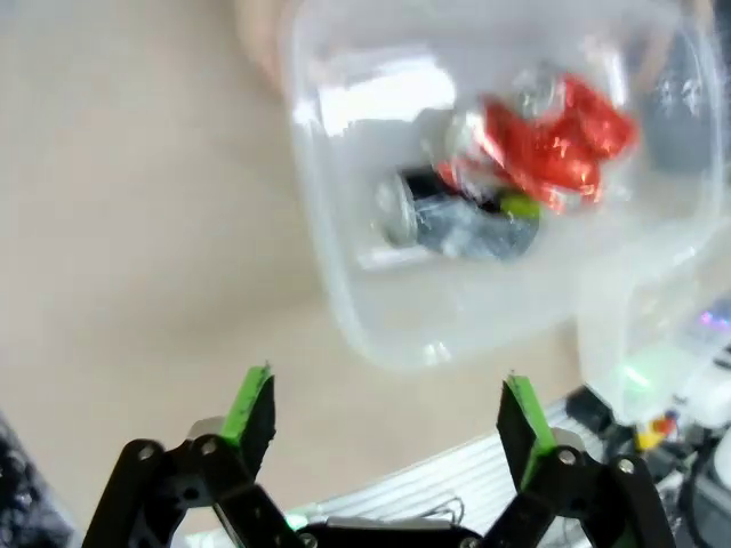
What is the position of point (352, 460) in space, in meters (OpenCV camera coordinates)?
(-0.015, 0.205, 0.441)

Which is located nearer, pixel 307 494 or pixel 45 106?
pixel 45 106

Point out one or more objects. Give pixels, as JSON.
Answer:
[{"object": "red cans", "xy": [538, 143]}, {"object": "dark can", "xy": [456, 223]}]

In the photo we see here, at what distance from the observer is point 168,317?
35.5cm

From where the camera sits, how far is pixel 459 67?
344 millimetres

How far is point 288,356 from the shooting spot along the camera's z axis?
1.291ft

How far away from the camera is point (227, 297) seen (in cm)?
36.5

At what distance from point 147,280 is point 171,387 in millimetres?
110

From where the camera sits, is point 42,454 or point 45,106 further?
point 42,454

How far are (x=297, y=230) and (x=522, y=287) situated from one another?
0.839 ft

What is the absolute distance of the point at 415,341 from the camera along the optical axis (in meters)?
0.42

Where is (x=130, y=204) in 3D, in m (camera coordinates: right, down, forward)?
(-0.208, -0.067, 0.323)

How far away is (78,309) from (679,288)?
0.80m

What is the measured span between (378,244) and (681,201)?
490 mm

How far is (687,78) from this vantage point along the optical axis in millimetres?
329

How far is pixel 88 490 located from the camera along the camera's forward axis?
369mm

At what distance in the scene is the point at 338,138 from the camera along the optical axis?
34.6cm

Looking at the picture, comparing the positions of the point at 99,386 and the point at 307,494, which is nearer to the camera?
the point at 99,386
